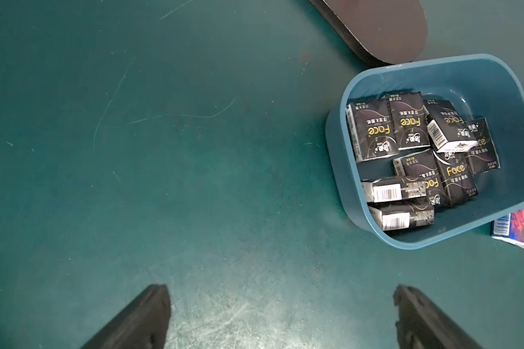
Work out how much the end effector should move sideways and vertically to point at the blue storage box near (x=473, y=80).
Move the gripper 23.3 cm right and 1.4 cm up.

What distance along the pointing axis separates the jaws from the blue storage box near (x=473, y=80)?
I'd say 26.7 cm.

